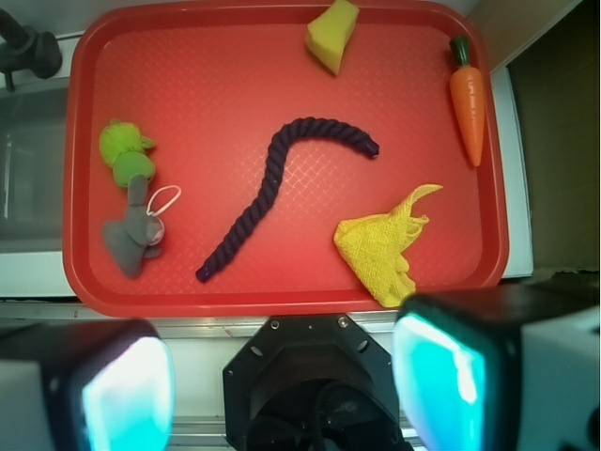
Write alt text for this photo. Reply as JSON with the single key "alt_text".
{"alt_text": "Top-down view of a red tray holding a dark twisted rope, two soft toys, a carrot, a yellow cloth and a yellow block."}

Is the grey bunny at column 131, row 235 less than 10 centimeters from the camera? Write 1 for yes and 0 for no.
0

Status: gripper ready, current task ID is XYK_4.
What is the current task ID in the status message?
The current task ID is XYK_4.

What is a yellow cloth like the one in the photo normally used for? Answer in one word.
Cleaning

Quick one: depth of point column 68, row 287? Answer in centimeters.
28.7

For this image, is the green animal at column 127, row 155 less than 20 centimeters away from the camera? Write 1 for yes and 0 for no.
0

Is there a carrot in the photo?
Yes, there is an orange carrot in the photo.

